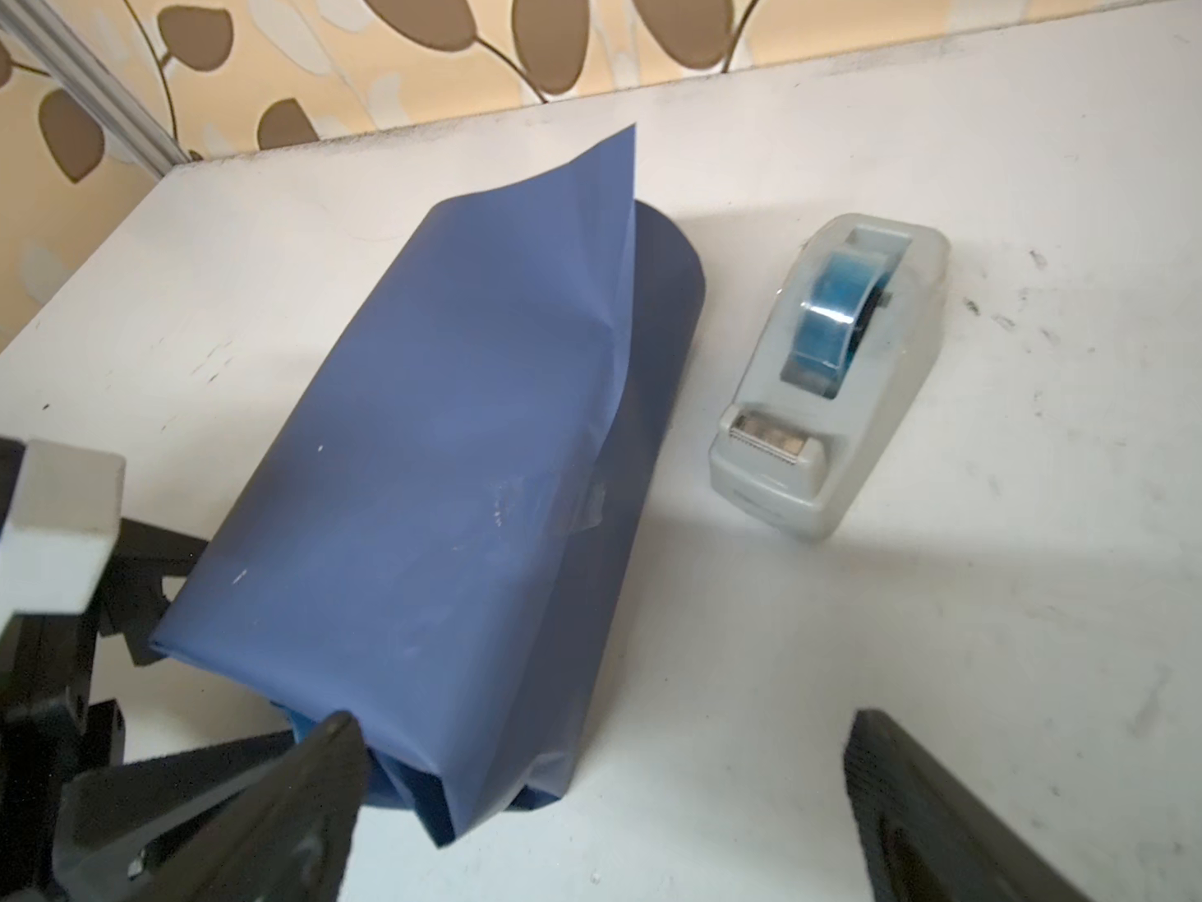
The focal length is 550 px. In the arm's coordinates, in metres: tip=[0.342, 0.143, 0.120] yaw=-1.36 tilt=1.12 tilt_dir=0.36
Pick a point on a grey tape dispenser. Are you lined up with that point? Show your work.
Grey tape dispenser: pixel (822, 376)
Spot straight below the gripper: (699, 795)
Gap right in the picture ~ 0.065 m
Gap up in the picture ~ 0.120 m
Picture right, in the arm's axes = (cos(yaw), sin(yaw)) = (cos(-1.36), sin(-1.36)) = (0.209, -0.978)
Picture up, in the arm's axes = (-sin(yaw), cos(yaw)) = (0.978, 0.209)
Move = gap right * picture right + gap up * picture up = 0.065 * (0.209, -0.978) + 0.120 * (0.978, 0.209) = (0.131, -0.038) m
Target = tip + move = (0.342, 0.143) + (0.131, -0.038) = (0.473, 0.105) m
Length of the move = sqrt(0.131**2 + (-0.038)**2) = 0.136 m
Lined up (within 0.02 m)? 0.136 >= 0.02, so no
